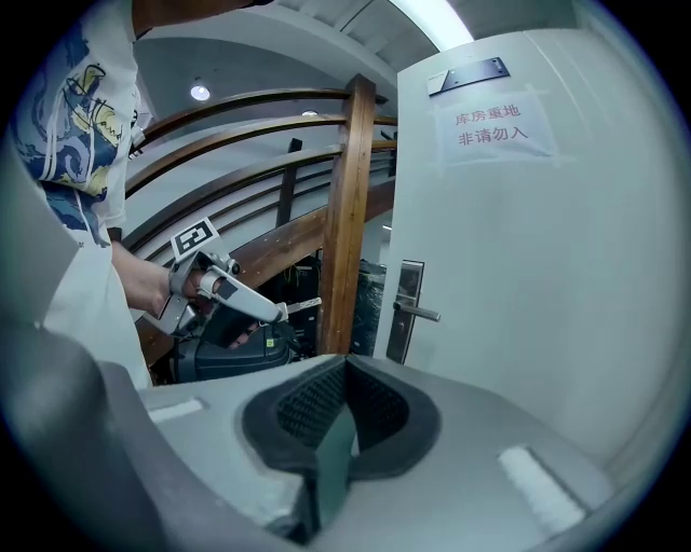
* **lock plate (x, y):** x=406, y=308
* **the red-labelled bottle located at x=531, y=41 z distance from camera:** Not visible.
